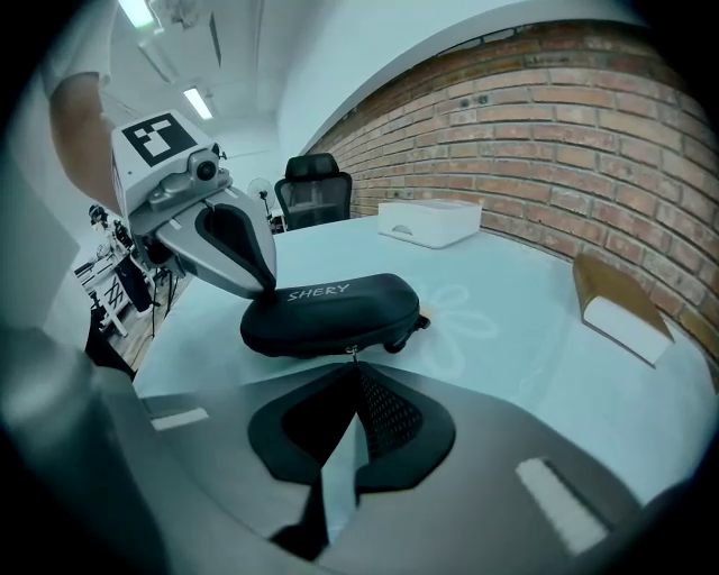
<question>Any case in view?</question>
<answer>yes</answer>
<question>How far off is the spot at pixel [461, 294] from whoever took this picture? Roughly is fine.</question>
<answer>0.21 meters</answer>
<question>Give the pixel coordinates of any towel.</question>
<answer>I can't spot any towel.</answer>
